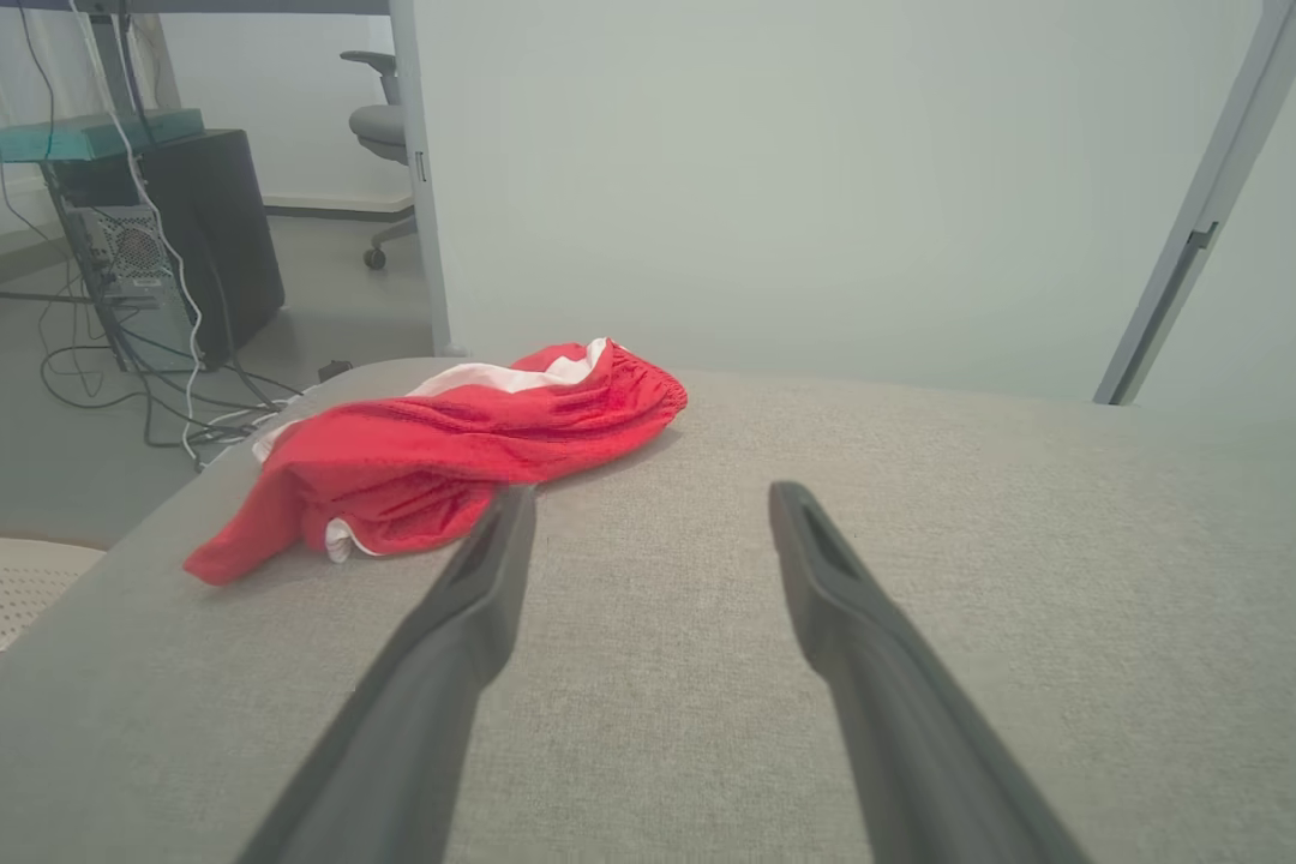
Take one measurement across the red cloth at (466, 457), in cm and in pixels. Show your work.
True size: about 25.7 cm
Edges: (239, 511), (684, 406)
Apparent size = sqrt((684 - 239)^2 + (511 - 406)^2) = 457 px
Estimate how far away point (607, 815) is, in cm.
21.9
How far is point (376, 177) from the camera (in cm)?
259.8
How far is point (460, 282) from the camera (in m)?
0.853
